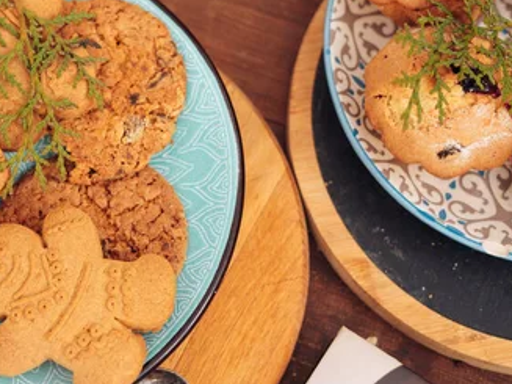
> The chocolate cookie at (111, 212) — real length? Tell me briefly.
Along its longest axis, the chocolate cookie at (111, 212) measures 7.6 centimetres.
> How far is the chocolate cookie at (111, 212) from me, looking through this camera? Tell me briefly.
The chocolate cookie at (111, 212) appears at a camera distance of 56.2 centimetres.
